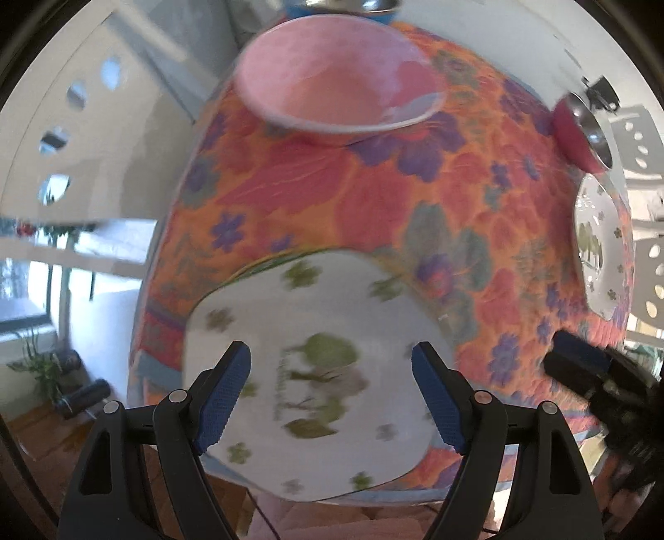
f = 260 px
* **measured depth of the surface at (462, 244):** 8.2 inches.
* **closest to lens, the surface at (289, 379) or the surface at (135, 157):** The surface at (289, 379).
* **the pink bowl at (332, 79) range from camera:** 7.8 inches.
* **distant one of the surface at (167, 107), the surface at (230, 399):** The surface at (167, 107).
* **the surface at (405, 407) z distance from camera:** 7.2 inches.
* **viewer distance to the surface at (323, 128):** 5.8 inches.
